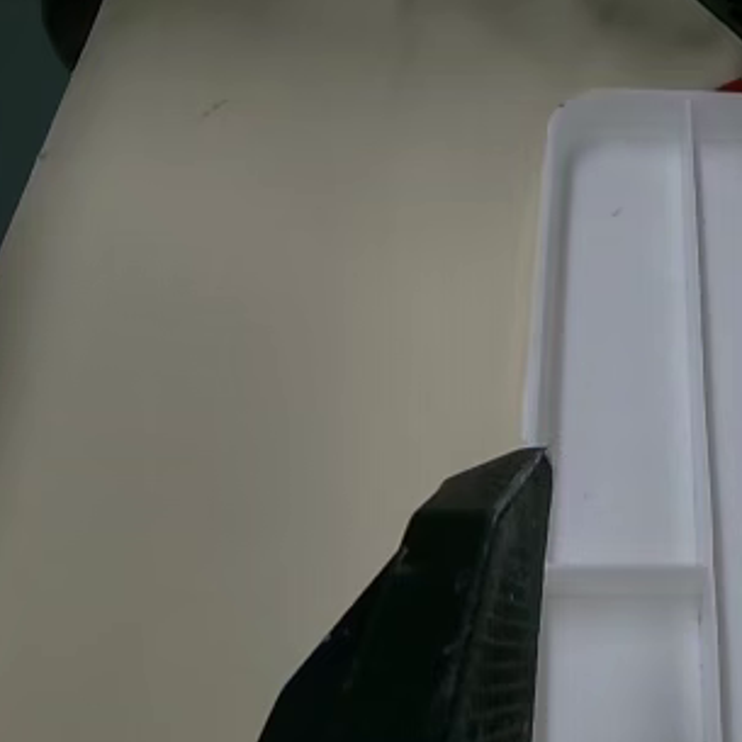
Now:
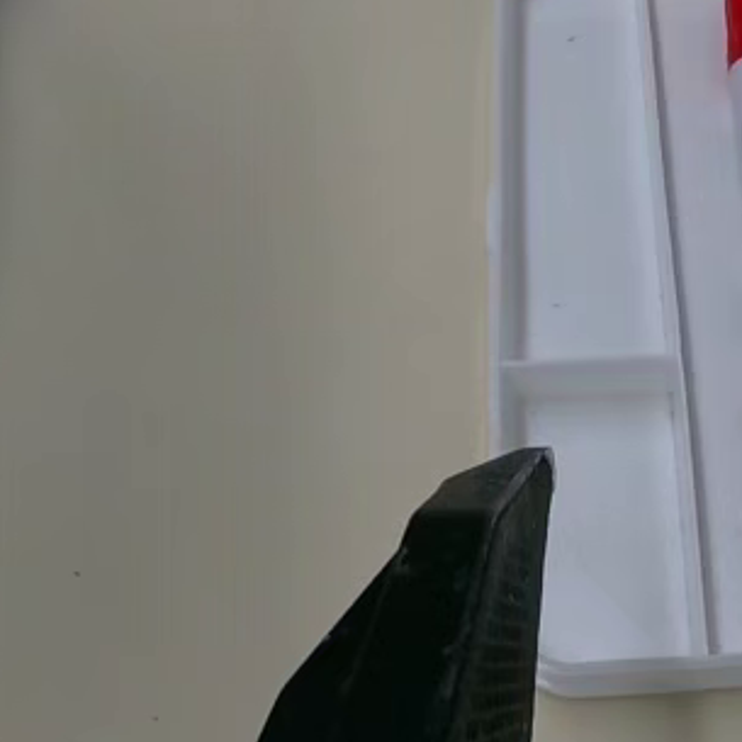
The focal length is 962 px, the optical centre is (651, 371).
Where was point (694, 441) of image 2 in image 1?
[720, 652]
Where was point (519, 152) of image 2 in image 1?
[555, 328]
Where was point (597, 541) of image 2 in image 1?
out of view
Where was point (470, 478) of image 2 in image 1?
on the gripper
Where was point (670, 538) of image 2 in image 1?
out of view
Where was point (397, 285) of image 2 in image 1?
[422, 463]
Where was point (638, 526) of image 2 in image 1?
out of view
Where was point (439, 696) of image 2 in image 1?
on the gripper
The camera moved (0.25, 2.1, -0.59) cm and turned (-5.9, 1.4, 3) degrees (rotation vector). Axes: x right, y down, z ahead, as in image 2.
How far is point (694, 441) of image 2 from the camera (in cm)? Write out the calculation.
In image 1: (720, 652)
Lens distortion: small
Without the rotation = (720, 652) rotated by (5.9, -1.4, -3) degrees = (707, 544)
Shift in y = 544 − 441 = 103 px
Pixels from centre = 544 − 371 = 173 px
Depth = (focal length × move down − pixels from centre × move ahead) / shift = (962 × 2.1 − 173 × (-0.59)) / 103 = (2020.2 − (-102.07)) / 103 = 2122.27 / 103 = 20.6 cm
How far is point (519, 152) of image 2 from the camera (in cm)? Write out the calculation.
In image 1: (555, 328)
Lens distortion: small
Without the rotation = (555, 328) rotated by (5.9, -1.4, -3) degrees = (525, 234)
Shift in y = 234 − 152 = 82 px
Pixels from centre = 234 − 371 = -137 px
Depth = (focal length × move down − pixels from centre × move ahead) / shift = (962 × 2.1 − (-137) × (-0.59)) / 82 = (2020.2 − 80.83) / 82 = 1939.37 / 82 = 23.7 cm
